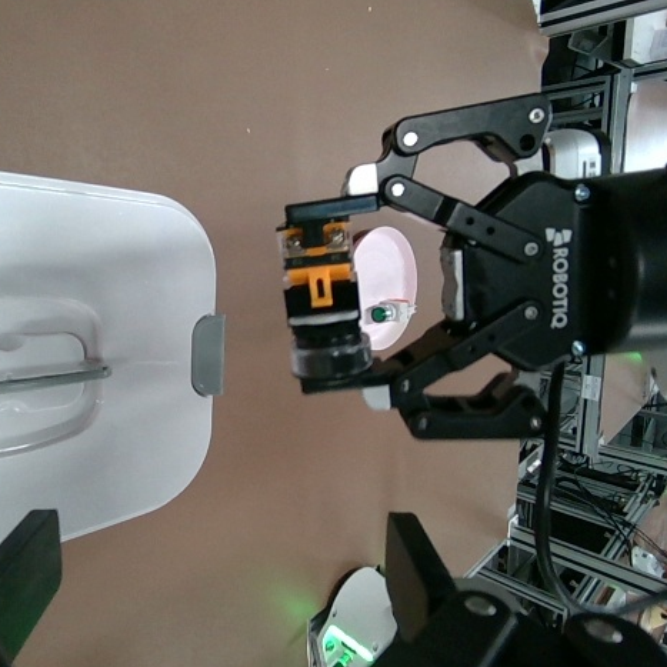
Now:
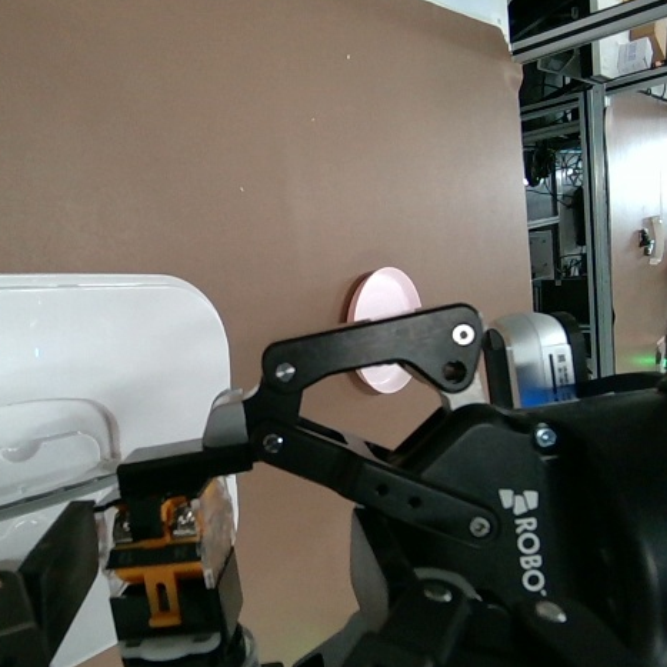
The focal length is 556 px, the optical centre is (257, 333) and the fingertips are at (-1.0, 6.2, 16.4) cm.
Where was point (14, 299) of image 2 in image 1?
[14, 196]
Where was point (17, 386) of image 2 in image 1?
[10, 280]
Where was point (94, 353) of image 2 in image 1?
[87, 260]
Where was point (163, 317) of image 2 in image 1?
[156, 235]
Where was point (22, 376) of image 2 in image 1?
[15, 271]
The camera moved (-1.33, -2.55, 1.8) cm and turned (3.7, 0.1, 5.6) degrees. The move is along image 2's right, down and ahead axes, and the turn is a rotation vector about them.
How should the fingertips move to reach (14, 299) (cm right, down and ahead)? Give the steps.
In image 1: (14, 196)
Lens distortion: small
Corrected for the turn = (14, 196) rotated by (-3.7, -0.1, -5.6) degrees = (6, 257)
Disparity in y = 257 - 299 = -42 px
Pixels from centre = 257 - 333 = -76 px
Depth = (focal length · move down - pixels from centre · move ahead) / disparity = (556 · (-2.55) - (-76) · 1.8) / (-42) = (-1417.8 - (-136.8)) / (-42) = -1281 / (-42) = 30.5 cm
Right of the camera = (x - centre x) · depth / focal length = (14 - 257) · 30.5 / 556 = -13.3 cm
Down from the camera = (y - centre y) · depth / focal length = (299 - 333) · 30.5 / 556 = -1.9 cm
Offset = (right, down, depth) - fingertips = (-13.3, -1.9, 30.5) - (-1.0, 6.2, 16.4) = (-12.3, -8.1, 14.1) cm
Would closing now pinch that exact spot? no
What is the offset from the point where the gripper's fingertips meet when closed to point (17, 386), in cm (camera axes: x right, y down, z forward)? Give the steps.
In image 1: (10, 280)
Lens distortion: small
Corrected for the turn = (10, 280) rotated by (-3.7, -0.1, -5.6) degrees = (7, 340)
Disparity in y = 340 - 386 = -46 px
Pixels from centre = 340 - 333 = 7 px
Depth = (focal length · move down - pixels from centre · move ahead) / disparity = (556 · (-2.55) - 7 · 1.8) / (-46) = (-1417.8 - 12.6) / (-46) = -1430.4 / (-46) = 31.1 cm
Right of the camera = (x - centre x) · depth / focal length = (17 - 257) · 31.1 / 556 = -13.4 cm
Down from the camera = (y - centre y) · depth / focal length = (386 - 333) · 31.1 / 556 = 3.0 cm
Offset = (right, down, depth) - fingertips = (-13.4, 3.0, 31.1) - (-1.0, 6.2, 16.4) = (-12.4, -3.2, 14.7) cm
Would closing now pinch that exact spot? no
